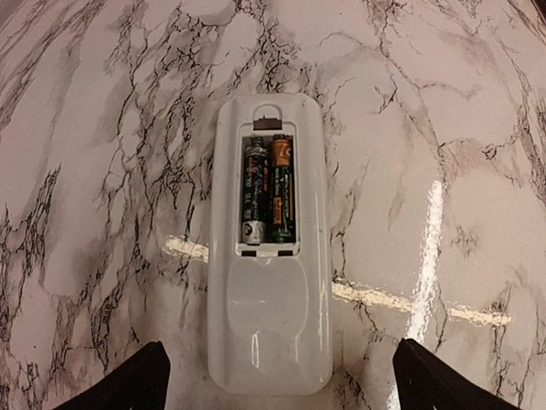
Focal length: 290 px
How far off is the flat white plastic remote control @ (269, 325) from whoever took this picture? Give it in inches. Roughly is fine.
About 4 in
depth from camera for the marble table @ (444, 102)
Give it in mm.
About 147 mm
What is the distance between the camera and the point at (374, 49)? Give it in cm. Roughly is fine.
About 16 cm
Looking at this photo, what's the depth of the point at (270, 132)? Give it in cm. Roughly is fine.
About 12 cm
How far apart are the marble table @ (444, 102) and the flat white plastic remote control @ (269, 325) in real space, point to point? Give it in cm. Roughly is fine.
About 16 cm
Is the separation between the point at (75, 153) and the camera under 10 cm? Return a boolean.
False
